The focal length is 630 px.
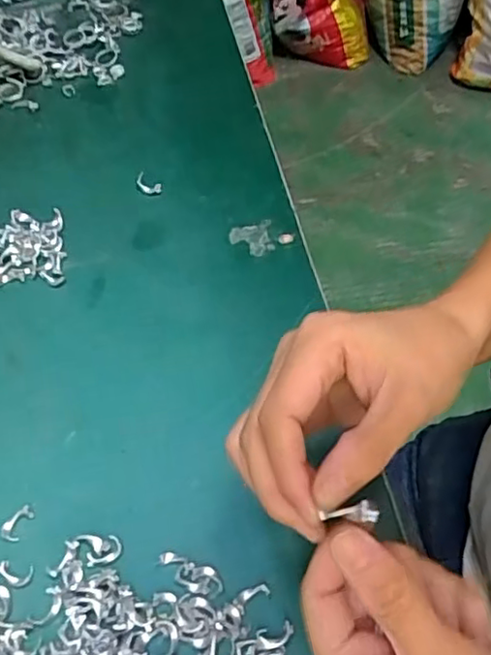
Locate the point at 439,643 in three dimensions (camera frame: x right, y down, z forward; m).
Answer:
(0.062, 0.102, 0.199)

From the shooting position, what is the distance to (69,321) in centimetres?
43.3

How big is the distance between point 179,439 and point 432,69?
1.674 metres

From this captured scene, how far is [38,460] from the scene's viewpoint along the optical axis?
38.1 centimetres

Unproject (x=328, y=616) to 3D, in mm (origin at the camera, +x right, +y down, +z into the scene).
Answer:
(30, 104, 226)

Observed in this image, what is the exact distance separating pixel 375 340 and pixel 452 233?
123.9 cm

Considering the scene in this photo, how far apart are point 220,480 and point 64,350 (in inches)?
5.46

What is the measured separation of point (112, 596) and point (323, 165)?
1.368m

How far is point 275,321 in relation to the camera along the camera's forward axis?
426 millimetres

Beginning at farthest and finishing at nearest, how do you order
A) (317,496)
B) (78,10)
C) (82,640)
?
(78,10) > (82,640) > (317,496)

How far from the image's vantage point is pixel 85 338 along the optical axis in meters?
0.427

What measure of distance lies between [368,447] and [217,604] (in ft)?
0.511

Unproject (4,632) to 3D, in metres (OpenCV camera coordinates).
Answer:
(-0.120, 0.153, 0.328)

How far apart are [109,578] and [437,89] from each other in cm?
171.7

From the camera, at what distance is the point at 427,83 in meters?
1.725

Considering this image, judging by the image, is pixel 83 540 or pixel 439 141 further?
pixel 439 141

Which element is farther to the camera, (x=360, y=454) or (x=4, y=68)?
(x=4, y=68)

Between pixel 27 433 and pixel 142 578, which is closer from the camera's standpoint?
pixel 142 578

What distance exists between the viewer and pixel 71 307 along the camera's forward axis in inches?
17.27

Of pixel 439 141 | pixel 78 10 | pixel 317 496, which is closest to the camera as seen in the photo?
pixel 317 496

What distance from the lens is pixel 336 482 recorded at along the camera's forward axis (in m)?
0.223

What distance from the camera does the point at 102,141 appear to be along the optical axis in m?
0.524

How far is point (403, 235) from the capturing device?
1.404 meters
